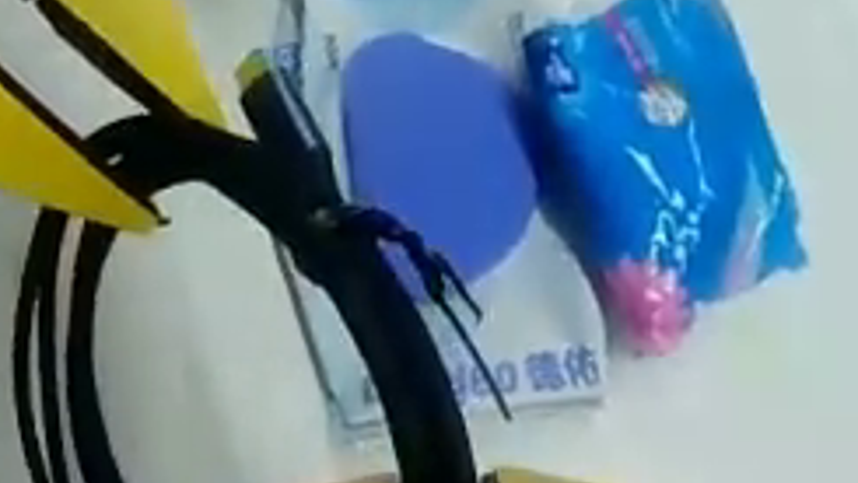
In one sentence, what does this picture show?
A blurry view past a black gripper with yellow parts shows a white package with a big purple-blue shape and Chinese characters, next to a glossy blue packet with pink on it.
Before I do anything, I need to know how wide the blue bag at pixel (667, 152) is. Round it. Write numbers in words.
Nine centimetres.
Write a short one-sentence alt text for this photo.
A black and yellow gripper in front of a white and purple package and a shiny blue package on a pale surface.
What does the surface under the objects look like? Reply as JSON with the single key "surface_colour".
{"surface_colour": "white"}
